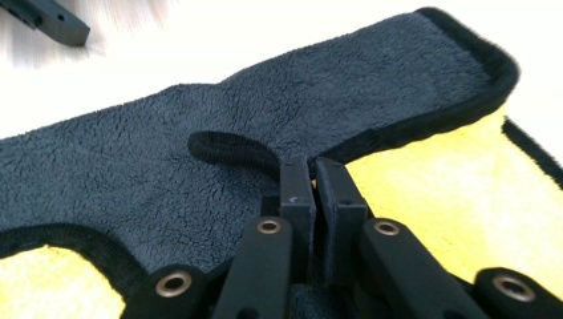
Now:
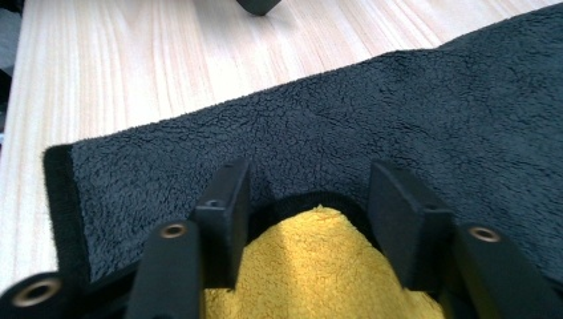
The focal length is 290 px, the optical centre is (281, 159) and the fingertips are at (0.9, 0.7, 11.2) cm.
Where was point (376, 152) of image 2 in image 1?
[141, 183]
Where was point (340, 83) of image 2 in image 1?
[120, 117]
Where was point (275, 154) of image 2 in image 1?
[39, 192]
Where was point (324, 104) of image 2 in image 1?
[98, 139]
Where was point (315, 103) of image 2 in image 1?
[89, 139]
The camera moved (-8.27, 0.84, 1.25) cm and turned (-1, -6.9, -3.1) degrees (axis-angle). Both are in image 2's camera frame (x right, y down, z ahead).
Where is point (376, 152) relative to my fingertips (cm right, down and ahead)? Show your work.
Same point in image 1: (141, 183)
Lens distortion: small
Without the rotation = (141, 183) rotated by (1, 6.9, 3.1) degrees = (181, 171)
Disparity in x = 181 - 376 = -195 px
Pixels from centre = 181 - 281 = -100 px
Depth = (focal length × move right - pixels from centre × move ahead) / disparity = (290 × (-8.27) - (-100) × 1.25) / (-195) = (-2398.3 - (-125)) / (-195) = -2273.3 / (-195) = 11.7 cm
Right of the camera = (x - centre x) × depth / focal length = (376 - 281) × 11.7 / 290 = 3.8 cm
Down from the camera = (y - centre y) × depth / focal length = (152 - 159) × 11.7 / 290 = -0.3 cm
From the fingertips = (right, down, depth) - fingertips = (3.8, -0.3, 11.7) - (0.9, 0.7, 11.2) = (2.9, -1.0, 0.5) cm
Would the fingertips close on that exact spot? maybe
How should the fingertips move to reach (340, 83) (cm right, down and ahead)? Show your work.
Same point in image 1: (120, 117)
Lens distortion: small
Without the rotation = (120, 117) rotated by (1, 6.9, 3.1) degrees = (165, 107)
Disparity in x = 165 - 340 = -175 px
Pixels from centre = 165 - 281 = -116 px
Depth = (focal length × move right - pixels from centre × move ahead) / disparity = (290 × (-8.27) - (-116) × 1.25) / (-175) = (-2398.3 - (-145)) / (-175) = -2253.3 / (-175) = 12.9 cm
Right of the camera = (x - centre x) × depth / focal length = (340 - 281) × 12.9 / 290 = 2.6 cm
Down from the camera = (y - centre y) × depth / focal length = (83 - 159) × 12.9 / 290 = -3.4 cm
From the fingertips = (right, down, depth) - fingertips = (2.6, -3.4, 12.9) - (0.9, 0.7, 11.2) = (1.7, -4.1, 1.7) cm
Would the fingertips close on that exact spot? no
